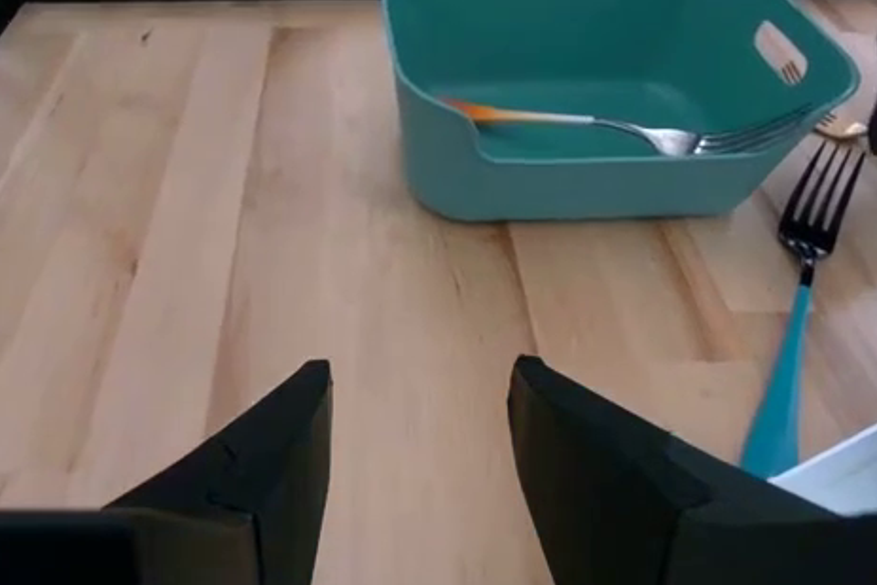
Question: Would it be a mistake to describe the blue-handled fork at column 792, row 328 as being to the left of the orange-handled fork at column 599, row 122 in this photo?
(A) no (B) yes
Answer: B

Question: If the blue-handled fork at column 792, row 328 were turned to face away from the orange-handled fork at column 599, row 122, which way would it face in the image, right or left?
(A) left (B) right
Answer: B

